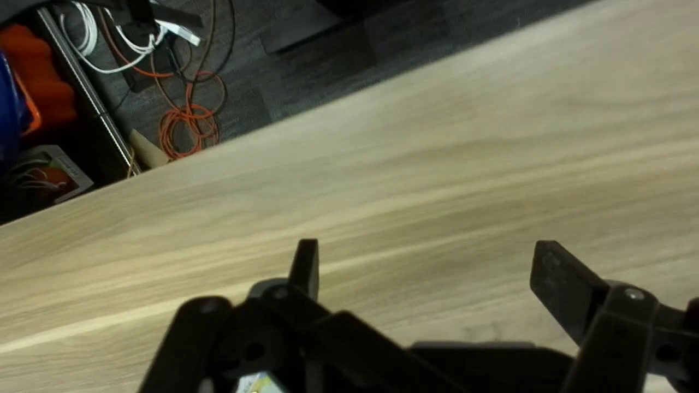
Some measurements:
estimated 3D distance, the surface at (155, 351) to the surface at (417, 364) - 410 mm.
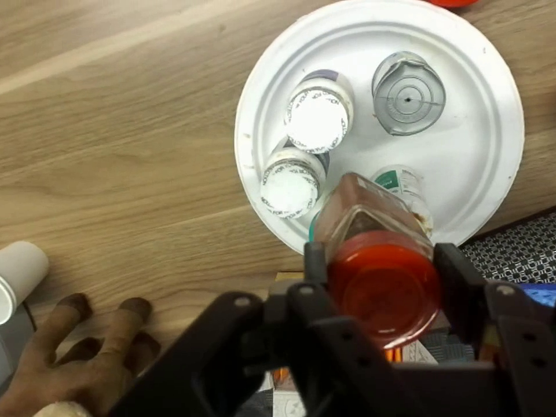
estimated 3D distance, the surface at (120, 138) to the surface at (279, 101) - 146 mm.
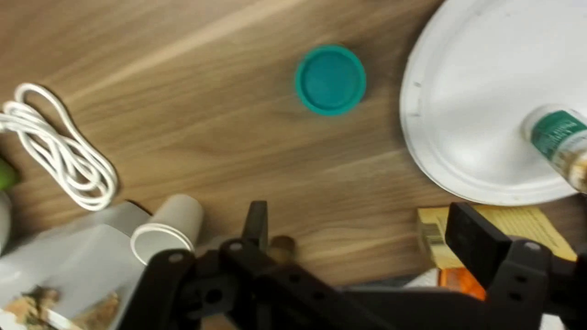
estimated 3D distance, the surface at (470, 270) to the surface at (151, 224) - 283 mm.
